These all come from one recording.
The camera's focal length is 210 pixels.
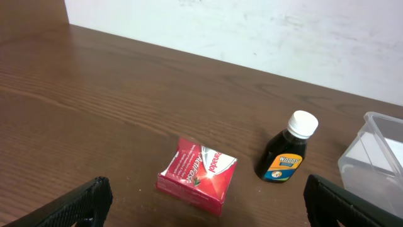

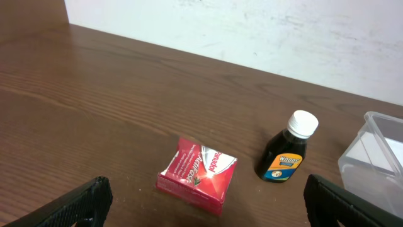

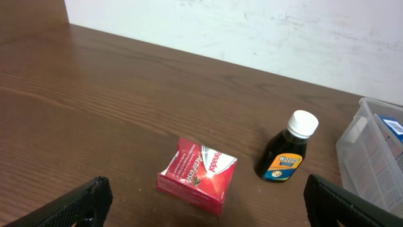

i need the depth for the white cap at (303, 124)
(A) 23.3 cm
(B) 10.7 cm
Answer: A
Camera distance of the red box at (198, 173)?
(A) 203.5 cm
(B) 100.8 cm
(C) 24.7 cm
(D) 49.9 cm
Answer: C
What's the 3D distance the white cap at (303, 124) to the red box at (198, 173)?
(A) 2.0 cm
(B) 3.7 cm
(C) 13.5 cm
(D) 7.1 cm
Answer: C
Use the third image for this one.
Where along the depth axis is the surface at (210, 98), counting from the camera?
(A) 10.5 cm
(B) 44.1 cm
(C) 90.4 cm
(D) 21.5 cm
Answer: B
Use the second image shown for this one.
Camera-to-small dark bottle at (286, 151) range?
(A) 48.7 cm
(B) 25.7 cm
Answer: B
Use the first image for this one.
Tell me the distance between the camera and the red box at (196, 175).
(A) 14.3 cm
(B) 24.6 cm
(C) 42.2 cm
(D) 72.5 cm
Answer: B
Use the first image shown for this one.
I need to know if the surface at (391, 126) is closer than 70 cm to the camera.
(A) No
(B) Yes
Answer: B
